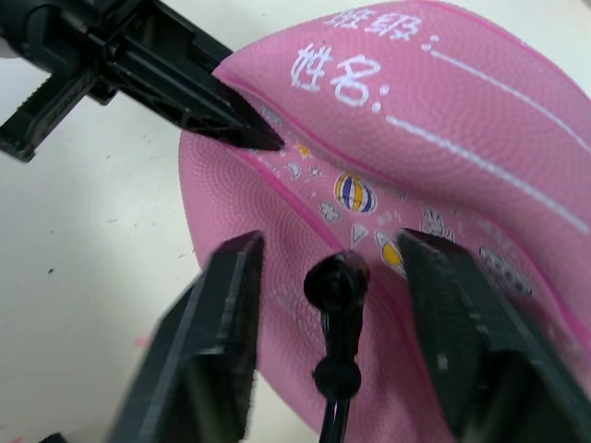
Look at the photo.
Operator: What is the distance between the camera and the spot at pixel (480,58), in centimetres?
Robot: 8.5 cm
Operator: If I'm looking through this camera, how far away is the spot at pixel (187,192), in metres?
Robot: 0.154 m
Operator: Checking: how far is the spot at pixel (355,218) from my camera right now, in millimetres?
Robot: 141 mm
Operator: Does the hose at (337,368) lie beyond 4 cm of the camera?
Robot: yes
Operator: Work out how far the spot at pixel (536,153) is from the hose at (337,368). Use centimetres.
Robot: 7.0 cm
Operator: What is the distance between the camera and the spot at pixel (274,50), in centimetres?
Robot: 11.5 cm
